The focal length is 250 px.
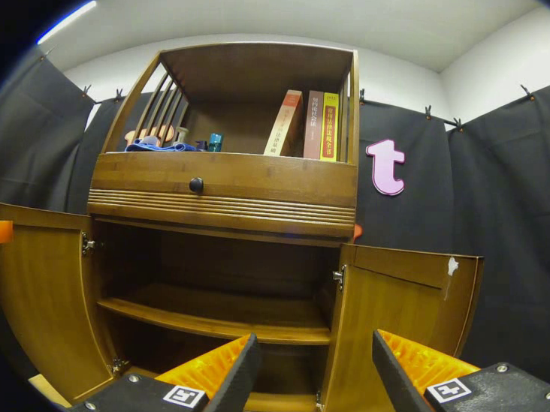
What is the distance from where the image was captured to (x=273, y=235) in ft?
1.353

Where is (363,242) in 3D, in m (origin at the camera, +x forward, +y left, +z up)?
(0.952, -0.371, -0.171)

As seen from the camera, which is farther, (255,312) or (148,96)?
(148,96)

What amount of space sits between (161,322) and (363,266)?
1.447 ft

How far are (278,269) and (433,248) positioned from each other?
0.737 meters

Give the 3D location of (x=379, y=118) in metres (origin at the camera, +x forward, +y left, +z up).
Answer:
(1.119, -0.539, 0.547)

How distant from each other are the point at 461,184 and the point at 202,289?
1328 millimetres

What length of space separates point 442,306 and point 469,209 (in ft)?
3.589

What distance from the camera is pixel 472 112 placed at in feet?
4.769

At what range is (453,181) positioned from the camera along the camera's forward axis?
3.430ft

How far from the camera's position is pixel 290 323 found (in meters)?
0.503

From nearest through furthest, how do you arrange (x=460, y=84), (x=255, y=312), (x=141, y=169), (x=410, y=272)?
(x=410, y=272), (x=141, y=169), (x=255, y=312), (x=460, y=84)

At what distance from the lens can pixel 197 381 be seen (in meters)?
0.078

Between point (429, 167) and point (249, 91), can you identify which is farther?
point (429, 167)

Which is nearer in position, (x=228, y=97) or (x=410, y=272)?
(x=410, y=272)

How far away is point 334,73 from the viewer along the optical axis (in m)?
0.653

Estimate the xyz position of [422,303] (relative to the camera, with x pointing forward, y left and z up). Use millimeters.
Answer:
(174, -134, -102)

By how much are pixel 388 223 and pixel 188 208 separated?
2.814 feet

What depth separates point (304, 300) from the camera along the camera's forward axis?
2.378 feet

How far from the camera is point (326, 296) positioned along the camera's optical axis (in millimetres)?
567

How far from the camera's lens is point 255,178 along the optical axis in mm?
423

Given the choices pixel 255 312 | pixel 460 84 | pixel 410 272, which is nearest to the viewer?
pixel 410 272

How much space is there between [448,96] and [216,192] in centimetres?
275.8
